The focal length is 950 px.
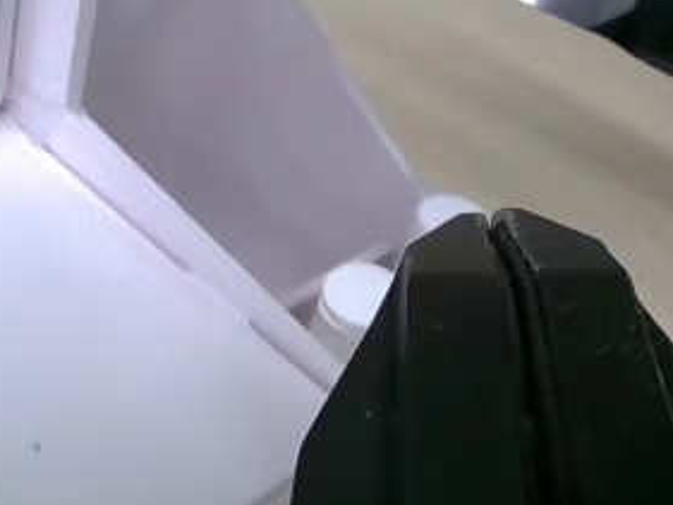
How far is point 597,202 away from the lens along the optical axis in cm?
55.1

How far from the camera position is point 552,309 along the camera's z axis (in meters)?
0.072

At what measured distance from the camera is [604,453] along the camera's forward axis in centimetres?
6.1

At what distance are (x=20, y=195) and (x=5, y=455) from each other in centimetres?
7.6

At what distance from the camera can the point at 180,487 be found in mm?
190

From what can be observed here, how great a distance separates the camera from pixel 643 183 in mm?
584

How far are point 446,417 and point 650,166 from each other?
58.2cm

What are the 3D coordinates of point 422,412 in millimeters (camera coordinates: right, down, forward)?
(6, 11, 64)

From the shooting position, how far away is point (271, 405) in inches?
8.31

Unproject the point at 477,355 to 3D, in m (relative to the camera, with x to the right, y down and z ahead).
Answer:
(0.010, 0.007, 0.068)

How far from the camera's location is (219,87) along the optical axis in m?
0.357

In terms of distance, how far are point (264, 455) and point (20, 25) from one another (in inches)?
4.77

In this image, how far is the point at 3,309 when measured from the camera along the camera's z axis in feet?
0.699

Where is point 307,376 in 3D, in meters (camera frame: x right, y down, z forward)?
(-0.006, 0.028, 0.221)

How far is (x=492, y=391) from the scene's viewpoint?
6.5 cm

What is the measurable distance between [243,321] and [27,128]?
7.8 cm

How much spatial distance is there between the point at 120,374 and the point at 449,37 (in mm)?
549

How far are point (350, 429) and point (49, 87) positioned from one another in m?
0.196
